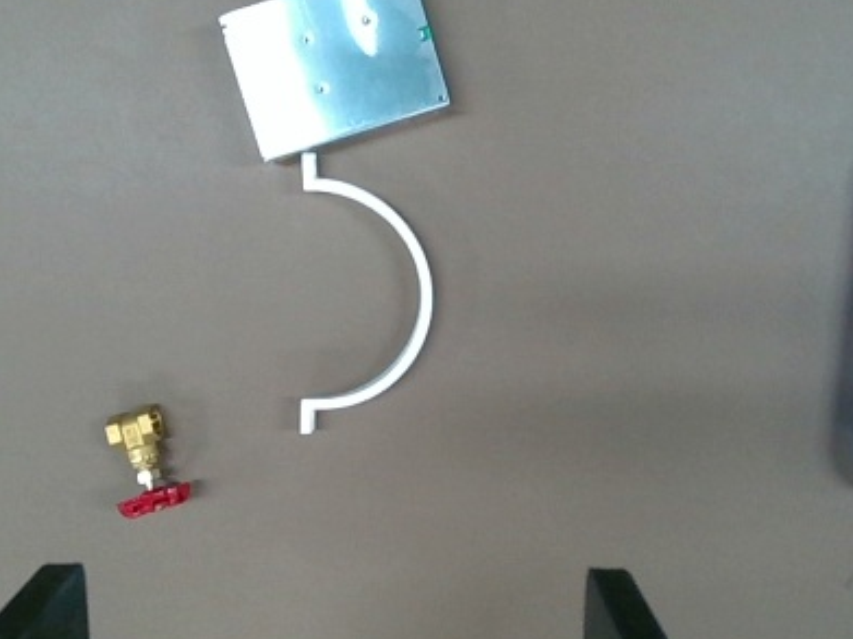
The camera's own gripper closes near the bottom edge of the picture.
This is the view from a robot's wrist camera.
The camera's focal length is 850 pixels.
Right or left: which way to slide the gripper toward the metal plate at (334, 62)?
Left for the metal plate at (334, 62).
how much further does the gripper need to advance to be level with the metal plate at (334, 62)
A rough figure will do.
Roughly 41 centimetres ahead of the tips.
How much up or down, in tool terms, separates the jaws' aim from the metal plate at (334, 62)? A rough figure will do.
18 centimetres up.
